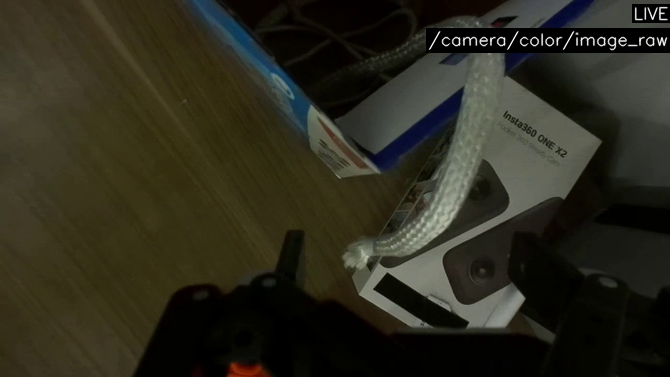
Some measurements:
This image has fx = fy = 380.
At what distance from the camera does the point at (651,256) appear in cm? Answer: 28.7 centimeters.
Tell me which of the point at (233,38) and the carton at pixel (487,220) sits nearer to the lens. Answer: The point at (233,38).
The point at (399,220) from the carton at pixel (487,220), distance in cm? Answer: 7.5 centimeters.
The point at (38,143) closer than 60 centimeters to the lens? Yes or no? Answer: Yes.
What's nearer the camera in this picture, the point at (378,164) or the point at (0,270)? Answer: The point at (378,164).
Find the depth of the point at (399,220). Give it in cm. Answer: 34.9 centimeters.
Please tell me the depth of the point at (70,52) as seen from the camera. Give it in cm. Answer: 36.2 centimeters.
